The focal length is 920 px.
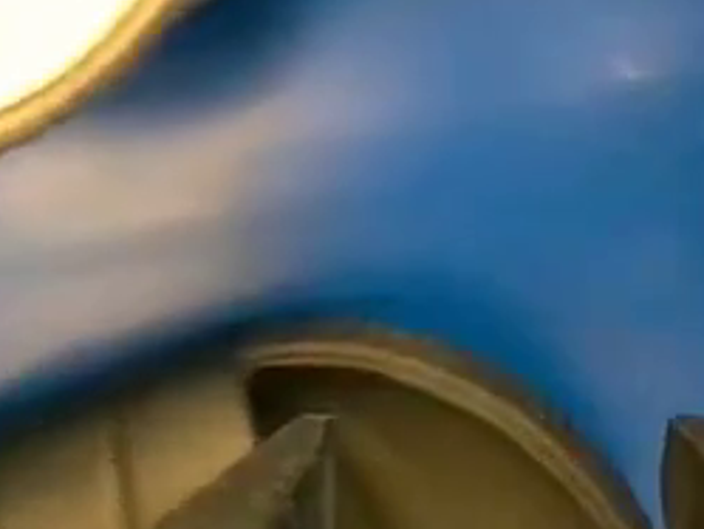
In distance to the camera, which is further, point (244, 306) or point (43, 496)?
point (244, 306)

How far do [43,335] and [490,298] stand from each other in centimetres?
9.8

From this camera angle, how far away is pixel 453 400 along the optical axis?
0.530 feet

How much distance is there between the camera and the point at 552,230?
0.626 feet

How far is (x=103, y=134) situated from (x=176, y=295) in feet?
0.12

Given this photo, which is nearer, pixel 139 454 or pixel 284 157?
pixel 139 454

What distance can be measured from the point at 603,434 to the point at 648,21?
0.09 metres

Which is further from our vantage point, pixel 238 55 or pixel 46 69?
pixel 238 55

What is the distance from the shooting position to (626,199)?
0.19 meters

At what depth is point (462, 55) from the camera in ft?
0.61

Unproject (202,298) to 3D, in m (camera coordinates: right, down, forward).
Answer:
(-0.032, 0.007, 0.201)

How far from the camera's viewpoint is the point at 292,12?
188mm

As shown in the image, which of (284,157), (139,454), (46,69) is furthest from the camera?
(284,157)

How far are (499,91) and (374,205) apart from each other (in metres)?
0.04

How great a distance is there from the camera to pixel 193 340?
0.666 feet

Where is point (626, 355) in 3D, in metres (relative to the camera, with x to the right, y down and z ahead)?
(0.059, 0.020, 0.194)

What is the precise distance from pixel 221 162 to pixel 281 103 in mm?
18

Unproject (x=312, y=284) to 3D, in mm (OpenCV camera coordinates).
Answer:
(-8, 4, 198)

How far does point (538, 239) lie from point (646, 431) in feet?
0.16

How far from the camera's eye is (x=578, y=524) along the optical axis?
170 millimetres

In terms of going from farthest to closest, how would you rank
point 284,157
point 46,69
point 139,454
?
point 284,157, point 139,454, point 46,69

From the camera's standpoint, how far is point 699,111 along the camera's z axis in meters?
0.18

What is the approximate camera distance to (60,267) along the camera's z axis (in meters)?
0.20
